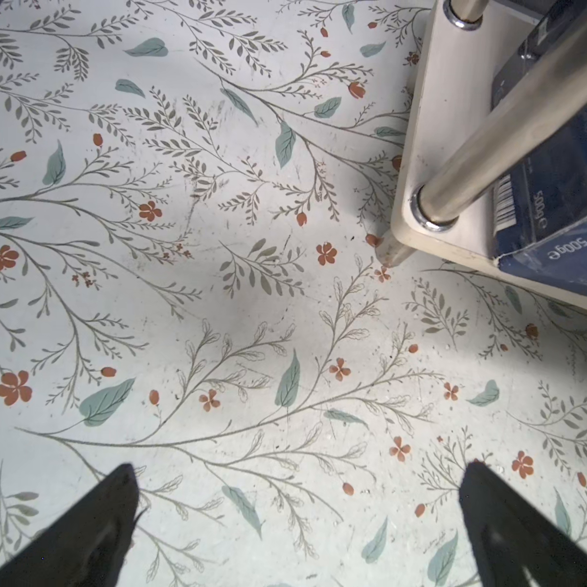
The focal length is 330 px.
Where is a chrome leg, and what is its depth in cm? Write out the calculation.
Pixel: (515, 138)
Opposite edges: (533, 65), (575, 115)
Apparent span = √((575 − 533)² + (115 − 65)²) = 65 px
Actual span ≈ 2.3 cm
Distance = focal length × actual span / apparent span = 330 × 2.3 / 65 = 11.7 cm
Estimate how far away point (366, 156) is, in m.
0.274
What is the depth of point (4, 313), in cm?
19.7
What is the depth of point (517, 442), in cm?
23.4
